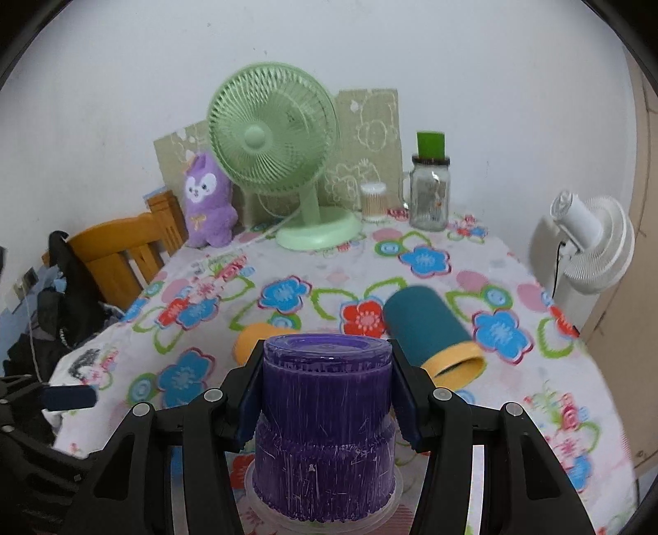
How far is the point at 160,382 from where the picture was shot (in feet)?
0.796

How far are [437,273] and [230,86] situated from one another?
0.413 m

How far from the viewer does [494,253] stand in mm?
368

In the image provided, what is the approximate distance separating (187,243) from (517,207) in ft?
2.952

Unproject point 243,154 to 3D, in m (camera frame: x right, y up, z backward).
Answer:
(-0.123, 0.187, -0.324)

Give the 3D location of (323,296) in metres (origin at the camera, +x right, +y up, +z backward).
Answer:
(-0.005, -0.020, -0.340)

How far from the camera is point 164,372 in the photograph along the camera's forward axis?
10.09 inches

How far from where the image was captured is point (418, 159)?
0.392 m

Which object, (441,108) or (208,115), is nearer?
(208,115)

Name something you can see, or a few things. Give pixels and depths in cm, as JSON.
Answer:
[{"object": "upturned purple cup", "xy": [325, 432], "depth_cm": 7.2}, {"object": "green fan", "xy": [274, 136], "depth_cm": 29.5}]

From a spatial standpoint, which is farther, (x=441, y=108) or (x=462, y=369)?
(x=441, y=108)

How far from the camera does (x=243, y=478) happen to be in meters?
0.156

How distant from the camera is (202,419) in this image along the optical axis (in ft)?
0.198

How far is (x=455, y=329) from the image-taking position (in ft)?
0.636

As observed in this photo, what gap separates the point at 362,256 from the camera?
1.344ft

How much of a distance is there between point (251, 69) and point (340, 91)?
244 millimetres

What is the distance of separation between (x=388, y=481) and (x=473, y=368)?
0.155 metres

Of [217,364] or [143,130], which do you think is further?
[143,130]
